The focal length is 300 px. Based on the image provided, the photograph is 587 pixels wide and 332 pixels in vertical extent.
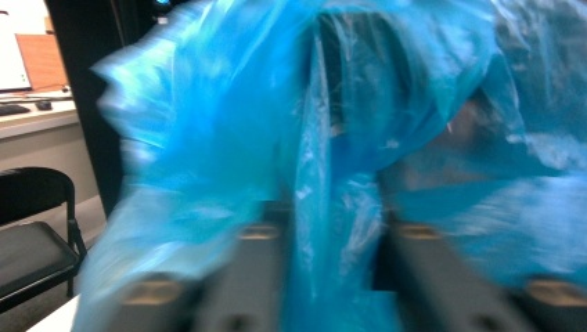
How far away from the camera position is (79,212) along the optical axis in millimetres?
1593

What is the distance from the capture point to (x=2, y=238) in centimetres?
100.8

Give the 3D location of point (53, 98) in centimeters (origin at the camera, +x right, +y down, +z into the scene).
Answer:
(-132.0, -37.1, 163.5)

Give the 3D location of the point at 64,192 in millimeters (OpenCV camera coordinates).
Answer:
(-691, 80, 898)

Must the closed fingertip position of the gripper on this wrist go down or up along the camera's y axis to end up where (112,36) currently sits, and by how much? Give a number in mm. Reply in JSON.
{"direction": "up", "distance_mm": 578}

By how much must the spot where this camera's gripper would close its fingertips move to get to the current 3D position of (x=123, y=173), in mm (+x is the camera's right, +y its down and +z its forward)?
(-881, 30, 1422)

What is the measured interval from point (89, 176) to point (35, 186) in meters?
0.898

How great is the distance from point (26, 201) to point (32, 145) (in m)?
0.733

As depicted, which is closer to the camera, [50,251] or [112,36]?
[50,251]

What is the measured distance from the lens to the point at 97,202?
161.4 cm

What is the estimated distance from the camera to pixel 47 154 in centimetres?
142.4

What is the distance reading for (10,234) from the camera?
40.57 inches

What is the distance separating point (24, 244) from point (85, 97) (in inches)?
25.57

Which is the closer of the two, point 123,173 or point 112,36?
point 112,36

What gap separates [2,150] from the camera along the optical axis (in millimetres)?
1268

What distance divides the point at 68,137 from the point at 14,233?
1.997 ft

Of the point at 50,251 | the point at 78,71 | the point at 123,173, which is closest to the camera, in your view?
the point at 50,251

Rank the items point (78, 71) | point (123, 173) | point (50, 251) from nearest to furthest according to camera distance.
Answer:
point (50, 251) → point (78, 71) → point (123, 173)

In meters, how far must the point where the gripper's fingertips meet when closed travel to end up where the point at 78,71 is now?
1.532

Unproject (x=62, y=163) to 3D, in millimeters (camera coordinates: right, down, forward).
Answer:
(-1156, -12, 1492)

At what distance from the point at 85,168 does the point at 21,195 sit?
87.9cm

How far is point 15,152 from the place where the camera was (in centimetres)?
131.3

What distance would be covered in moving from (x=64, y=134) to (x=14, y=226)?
22.07 inches

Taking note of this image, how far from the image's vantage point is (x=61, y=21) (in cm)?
117.5

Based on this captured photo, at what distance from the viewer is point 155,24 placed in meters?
1.412

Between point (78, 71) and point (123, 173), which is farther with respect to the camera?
point (123, 173)
